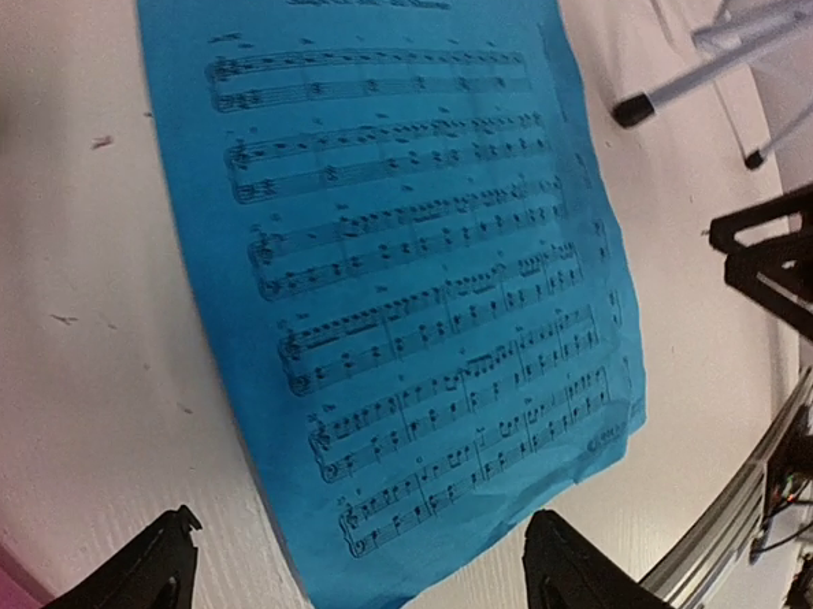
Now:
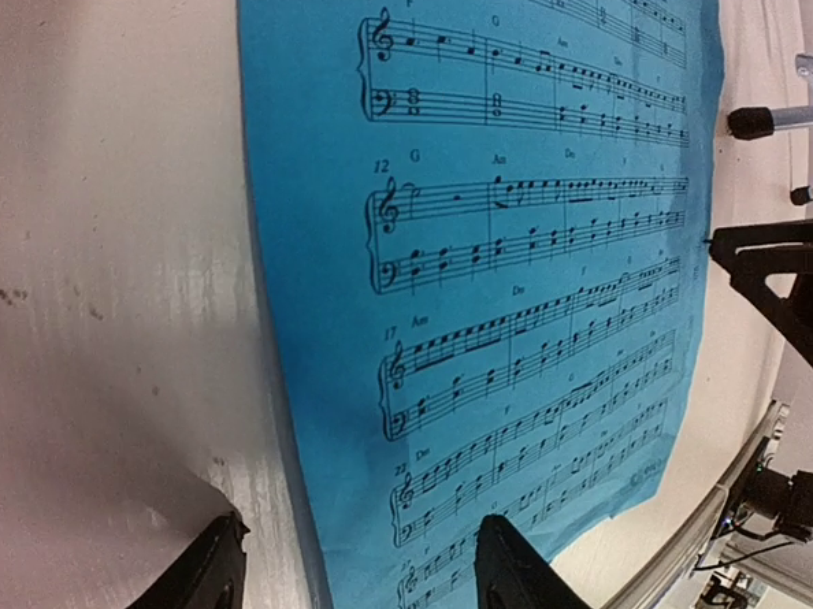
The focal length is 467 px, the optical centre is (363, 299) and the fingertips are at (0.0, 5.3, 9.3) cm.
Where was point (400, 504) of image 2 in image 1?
[320, 445]
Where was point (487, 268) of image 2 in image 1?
[349, 277]
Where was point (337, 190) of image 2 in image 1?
[228, 246]
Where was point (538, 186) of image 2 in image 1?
[380, 217]
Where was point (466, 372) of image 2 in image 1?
[352, 349]
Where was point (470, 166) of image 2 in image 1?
[318, 215]
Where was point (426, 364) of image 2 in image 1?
[315, 344]
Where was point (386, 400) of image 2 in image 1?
[288, 367]
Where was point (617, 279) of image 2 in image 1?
[491, 270]
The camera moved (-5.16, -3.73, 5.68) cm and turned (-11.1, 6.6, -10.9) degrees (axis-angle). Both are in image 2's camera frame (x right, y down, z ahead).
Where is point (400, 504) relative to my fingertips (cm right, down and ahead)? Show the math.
In image 1: (320, 445)
Lens distortion: small
Without the rotation = (320, 445) rotated by (11.1, -6.6, 10.9) degrees = (250, 337)
Disparity in y = 337 - 504 = -167 px
Pixels from centre = 337 - 299 = 38 px
Depth = (focal length · move down - pixels from centre · move ahead) / disparity = (467 · (-3.73) - 38 · 5.68) / (-167) = (-1741.91 - 215.84) / (-167) = -1957.75 / (-167) = 11.7 cm
Right of the camera ≈ 1.0 cm
Down from the camera ≈ 5.5 cm
From the fingertips = (right, down, depth) - fingertips = (1.0, 5.5, 11.7) - (0.0, 5.3, 9.3) = (1.0, 0.2, 2.4) cm
Between the fingers? no
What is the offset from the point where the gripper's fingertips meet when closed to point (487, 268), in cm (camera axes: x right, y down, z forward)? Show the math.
In image 1: (349, 277)
Lens distortion: small
Without the rotation = (349, 277) rotated by (11.1, -6.6, 10.9) degrees = (307, 176)
Disparity in x = 307 - 487 = -180 px
Pixels from centre = 307 - 363 = -56 px
Depth = (focal length · move right - pixels from centre · move ahead) / disparity = (467 · (-5.16) - (-56) · 5.68) / (-180) = (-2409.72 - (-318.08)) / (-180) = -2091.64 / (-180) = 11.6 cm
Right of the camera = (x - centre x) · depth / focal length = (487 - 363) · 11.6 / 467 = 3.1 cm
Down from the camera = (y - centre y) · depth / focal length = (268 - 299) · 11.6 / 467 = -0.8 cm
From the fingertips = (right, down, depth) - fingertips = (3.1, -0.8, 11.6) - (0.0, 5.3, 9.3) = (3.1, -6.1, 2.3) cm
Between the fingers? no
